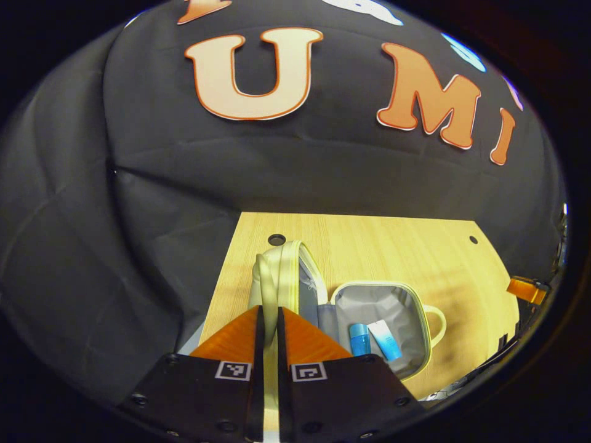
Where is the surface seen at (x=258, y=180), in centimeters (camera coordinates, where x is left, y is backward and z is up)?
(11.3, -58.8, 14.4)

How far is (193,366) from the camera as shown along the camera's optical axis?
0.053 meters

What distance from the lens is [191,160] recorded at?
51.0 cm

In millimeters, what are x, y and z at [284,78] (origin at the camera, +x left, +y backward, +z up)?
(11, -350, 386)

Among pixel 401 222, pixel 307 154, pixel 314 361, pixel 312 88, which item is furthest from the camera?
pixel 401 222

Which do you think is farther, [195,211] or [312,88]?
[195,211]

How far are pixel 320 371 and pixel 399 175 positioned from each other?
2.122 ft

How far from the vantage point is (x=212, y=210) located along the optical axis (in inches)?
26.14

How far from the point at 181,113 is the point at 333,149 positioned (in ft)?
1.444

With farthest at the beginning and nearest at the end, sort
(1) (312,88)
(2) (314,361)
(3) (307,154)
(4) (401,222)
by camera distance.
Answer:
1. (4) (401,222)
2. (3) (307,154)
3. (1) (312,88)
4. (2) (314,361)

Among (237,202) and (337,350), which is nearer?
(337,350)

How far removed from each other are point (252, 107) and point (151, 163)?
387 millimetres

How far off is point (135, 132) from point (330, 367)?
2.414 feet

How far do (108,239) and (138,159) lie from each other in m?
0.330

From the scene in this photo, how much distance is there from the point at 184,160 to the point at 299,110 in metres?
0.373

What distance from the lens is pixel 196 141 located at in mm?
465

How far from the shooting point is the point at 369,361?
64 millimetres

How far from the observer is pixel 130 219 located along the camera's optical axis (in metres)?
0.545

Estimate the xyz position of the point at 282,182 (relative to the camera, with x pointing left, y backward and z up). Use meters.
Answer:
(0.037, -0.595, 0.137)

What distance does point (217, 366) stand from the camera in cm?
5.7

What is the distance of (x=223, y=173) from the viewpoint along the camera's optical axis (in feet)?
1.832

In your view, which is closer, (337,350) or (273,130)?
(337,350)

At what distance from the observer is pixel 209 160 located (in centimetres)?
51.8
